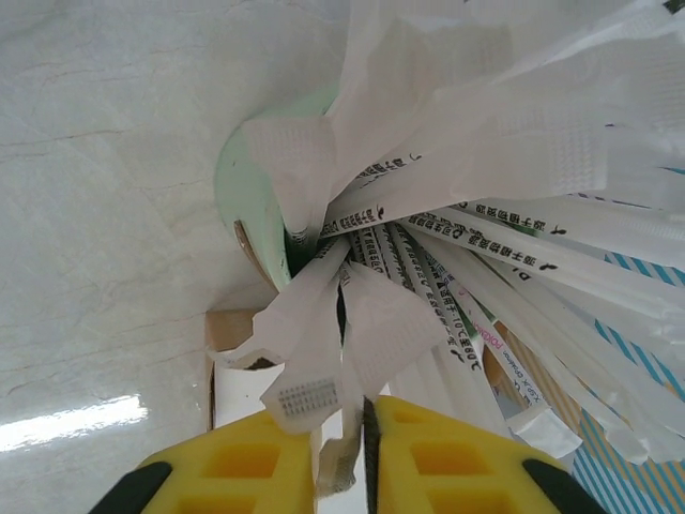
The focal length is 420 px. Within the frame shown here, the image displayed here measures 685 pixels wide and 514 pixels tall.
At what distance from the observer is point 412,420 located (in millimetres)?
77

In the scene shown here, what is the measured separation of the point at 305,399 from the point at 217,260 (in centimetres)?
21.5

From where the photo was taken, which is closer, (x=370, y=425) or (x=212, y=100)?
(x=370, y=425)

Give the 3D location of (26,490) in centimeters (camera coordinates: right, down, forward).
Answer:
(-19.4, 14.5, 26.1)

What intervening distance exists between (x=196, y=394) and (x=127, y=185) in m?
0.145

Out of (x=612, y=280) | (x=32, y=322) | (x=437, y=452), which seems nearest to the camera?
(x=437, y=452)

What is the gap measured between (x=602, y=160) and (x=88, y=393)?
0.295m

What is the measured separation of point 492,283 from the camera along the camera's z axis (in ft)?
0.510

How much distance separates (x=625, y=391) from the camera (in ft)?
0.394

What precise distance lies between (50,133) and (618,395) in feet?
0.910

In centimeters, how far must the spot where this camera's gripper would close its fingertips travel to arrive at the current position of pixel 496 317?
8.2

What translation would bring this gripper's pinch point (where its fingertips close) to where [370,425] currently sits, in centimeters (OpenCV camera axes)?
(0.5, -0.4, -1.6)

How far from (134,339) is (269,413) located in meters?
0.221

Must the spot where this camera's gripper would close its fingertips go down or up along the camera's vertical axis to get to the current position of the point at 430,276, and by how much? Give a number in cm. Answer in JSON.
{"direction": "up", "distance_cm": 2.8}

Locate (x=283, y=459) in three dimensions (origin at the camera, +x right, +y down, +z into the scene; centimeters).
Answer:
(-0.8, 3.1, 6.4)

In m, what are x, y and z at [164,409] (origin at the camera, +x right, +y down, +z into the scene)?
(-0.117, 0.102, 0.282)

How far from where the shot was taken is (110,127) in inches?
9.16

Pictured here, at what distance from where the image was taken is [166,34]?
0.232 meters

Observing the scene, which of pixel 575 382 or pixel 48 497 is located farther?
pixel 48 497

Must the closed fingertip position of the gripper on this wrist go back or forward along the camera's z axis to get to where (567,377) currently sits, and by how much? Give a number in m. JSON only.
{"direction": "forward", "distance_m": 0.038}

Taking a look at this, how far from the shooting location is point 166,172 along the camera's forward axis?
0.249 meters

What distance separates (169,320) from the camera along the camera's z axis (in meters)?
0.270

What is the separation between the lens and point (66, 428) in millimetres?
261

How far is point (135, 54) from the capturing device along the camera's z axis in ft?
0.751

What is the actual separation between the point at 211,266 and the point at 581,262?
0.212m

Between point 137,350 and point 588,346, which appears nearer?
point 588,346

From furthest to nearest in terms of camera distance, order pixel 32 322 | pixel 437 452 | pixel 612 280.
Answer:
1. pixel 32 322
2. pixel 612 280
3. pixel 437 452
